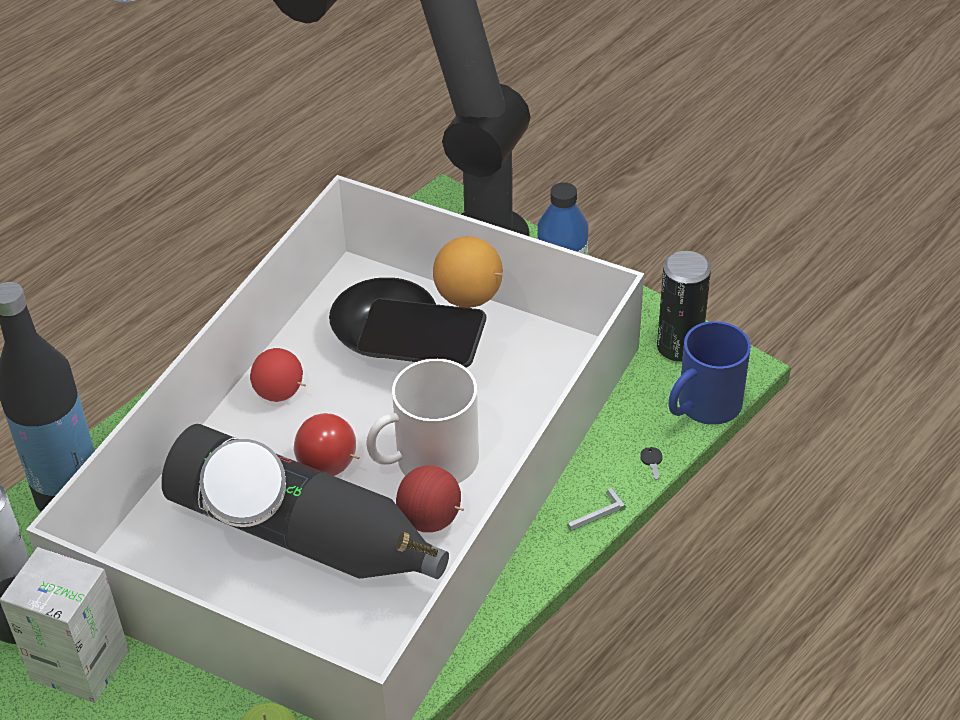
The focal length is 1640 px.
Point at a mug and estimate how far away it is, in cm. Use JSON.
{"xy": [708, 383], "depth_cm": 179.3}
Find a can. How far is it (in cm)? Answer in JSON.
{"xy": [242, 482], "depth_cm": 163.4}
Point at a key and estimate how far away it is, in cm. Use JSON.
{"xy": [652, 459], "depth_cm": 180.1}
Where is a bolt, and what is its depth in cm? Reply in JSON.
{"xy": [414, 545], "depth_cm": 163.0}
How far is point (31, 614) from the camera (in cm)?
152.1
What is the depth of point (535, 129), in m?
3.25
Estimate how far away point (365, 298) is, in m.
1.96
